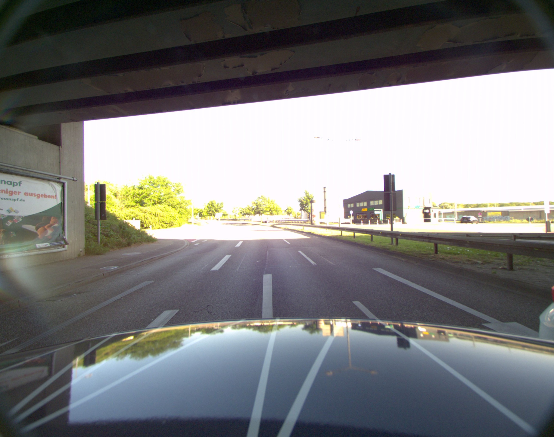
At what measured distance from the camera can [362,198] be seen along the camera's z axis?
167 ft

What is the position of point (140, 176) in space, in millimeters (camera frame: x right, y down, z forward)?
(-37507, -11977, 53205)

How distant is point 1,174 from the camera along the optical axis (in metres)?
5.88

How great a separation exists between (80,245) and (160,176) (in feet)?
186

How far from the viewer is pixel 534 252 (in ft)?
12.8

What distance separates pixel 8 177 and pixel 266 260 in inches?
342

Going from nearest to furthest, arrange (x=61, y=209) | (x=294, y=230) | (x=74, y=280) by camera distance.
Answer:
(x=74, y=280) < (x=61, y=209) < (x=294, y=230)

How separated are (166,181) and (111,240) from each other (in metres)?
50.8

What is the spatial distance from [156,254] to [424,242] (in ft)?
38.7

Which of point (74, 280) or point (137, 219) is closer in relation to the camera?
point (74, 280)

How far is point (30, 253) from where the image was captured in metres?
6.49

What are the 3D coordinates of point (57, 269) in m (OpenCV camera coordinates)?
(-7.71, 1.70, 6.79)

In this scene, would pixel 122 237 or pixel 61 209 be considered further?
pixel 122 237

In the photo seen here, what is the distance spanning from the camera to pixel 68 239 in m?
7.83

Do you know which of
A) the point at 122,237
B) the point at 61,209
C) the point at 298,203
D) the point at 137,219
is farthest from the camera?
the point at 298,203

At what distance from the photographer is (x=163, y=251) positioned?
1095cm

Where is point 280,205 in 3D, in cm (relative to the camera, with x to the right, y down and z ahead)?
(72, -409, 5230)

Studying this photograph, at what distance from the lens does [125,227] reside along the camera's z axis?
528 inches

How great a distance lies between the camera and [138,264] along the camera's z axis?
7.76 meters

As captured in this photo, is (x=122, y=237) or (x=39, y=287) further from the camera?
(x=122, y=237)

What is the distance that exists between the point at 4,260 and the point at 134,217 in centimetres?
4380

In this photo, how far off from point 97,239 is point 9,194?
3.96 m

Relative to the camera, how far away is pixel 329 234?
56.0 ft
